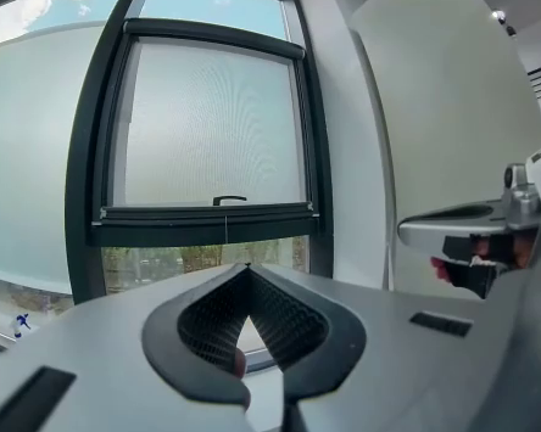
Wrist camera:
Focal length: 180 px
How far is the handle at pixel [230, 198] away from the point at [361, 49]?
Answer:
30.4 inches.
How far does the point at [252, 28] sit from the point at [133, 110]?
Answer:
30.2 inches.
If I'm looking through this camera, how far away is the handle at pixel [230, 198]?
Answer:
26.6 inches.
Find the depth of the point at [302, 216].
Answer:
29.7 inches.
